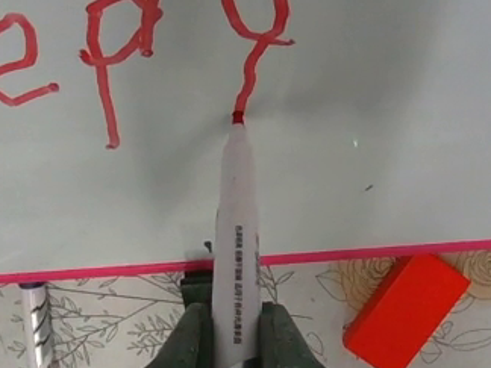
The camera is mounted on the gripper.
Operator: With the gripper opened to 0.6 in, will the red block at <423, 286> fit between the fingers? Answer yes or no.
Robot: No
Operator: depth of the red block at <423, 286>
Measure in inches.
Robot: ~10.0 in
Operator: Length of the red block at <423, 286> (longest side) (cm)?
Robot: ~4.9 cm
